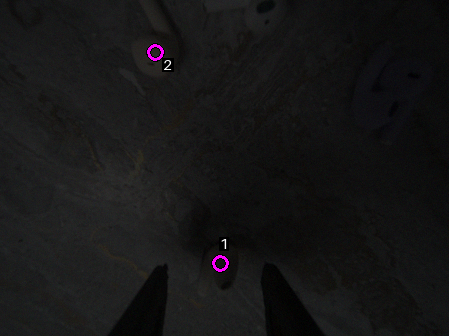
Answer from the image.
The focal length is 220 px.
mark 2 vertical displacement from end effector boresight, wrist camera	up 8.1 centimetres
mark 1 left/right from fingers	right 0.3 centimetres
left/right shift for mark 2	left 2.1 centimetres
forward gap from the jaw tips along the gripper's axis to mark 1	0.8 centimetres
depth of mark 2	8.3 centimetres
